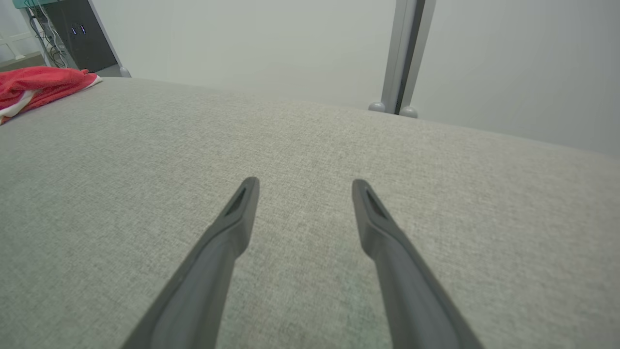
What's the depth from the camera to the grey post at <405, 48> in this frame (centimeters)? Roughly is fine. 47 cm
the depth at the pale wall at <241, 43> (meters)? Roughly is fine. 0.62 m
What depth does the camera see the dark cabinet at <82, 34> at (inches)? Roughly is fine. 61 in
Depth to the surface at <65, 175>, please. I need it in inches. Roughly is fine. 7 in
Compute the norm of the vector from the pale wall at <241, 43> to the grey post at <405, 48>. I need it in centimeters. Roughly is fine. 41 cm
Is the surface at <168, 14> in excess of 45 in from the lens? No
